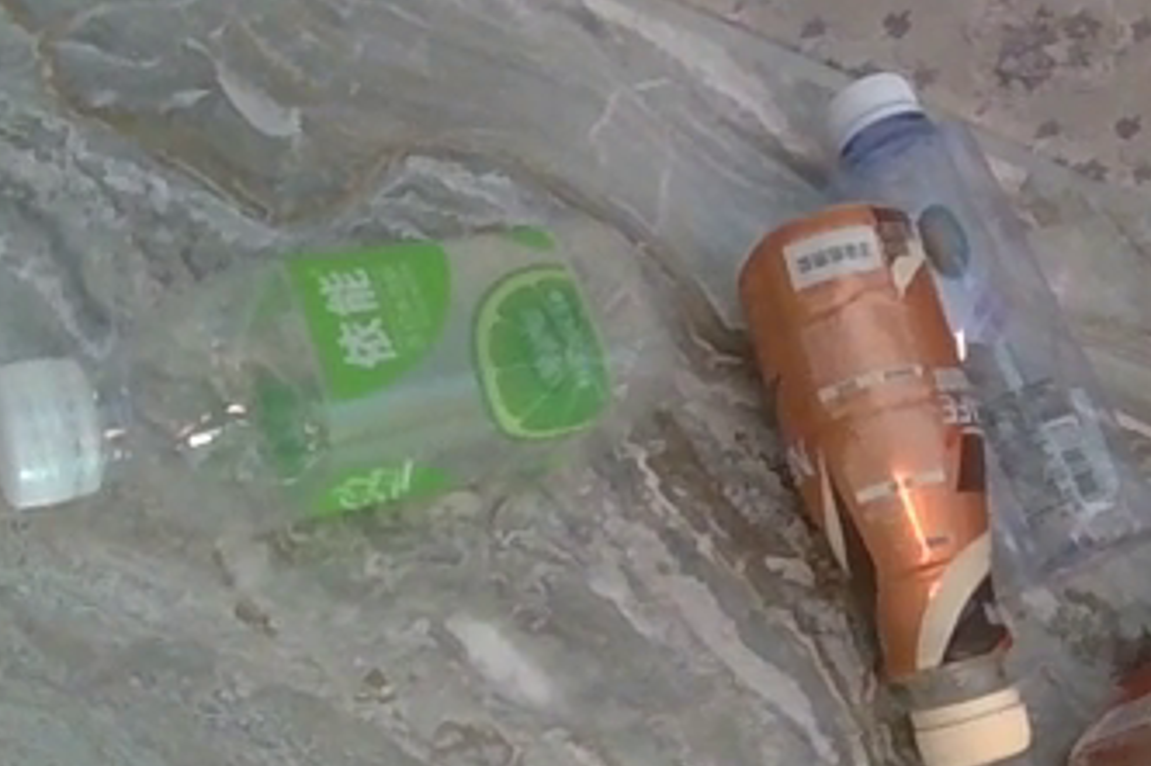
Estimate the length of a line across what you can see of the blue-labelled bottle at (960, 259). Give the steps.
True size: about 18.1 cm
Opposite edges: (883, 74), (1087, 563)
Size in the image = sqrt((1087 - 883)^2 + (563 - 74)^2) = 530 px
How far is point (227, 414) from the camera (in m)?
0.323
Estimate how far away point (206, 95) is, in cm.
39.8
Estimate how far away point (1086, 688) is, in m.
0.442
